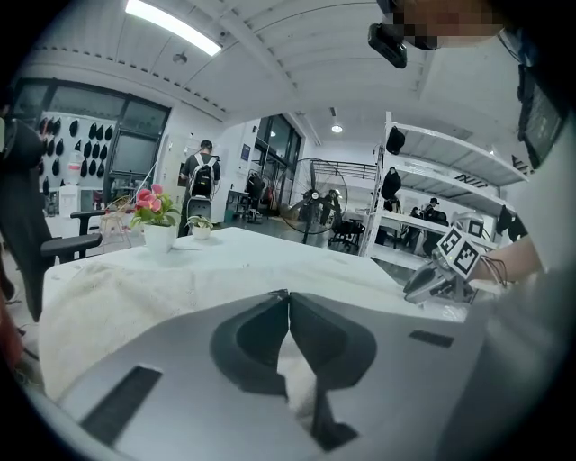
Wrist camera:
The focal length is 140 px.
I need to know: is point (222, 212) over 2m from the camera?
Yep.
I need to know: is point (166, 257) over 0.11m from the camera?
Yep.
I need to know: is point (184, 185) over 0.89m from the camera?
Yep.
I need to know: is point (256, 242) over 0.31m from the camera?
Yep.
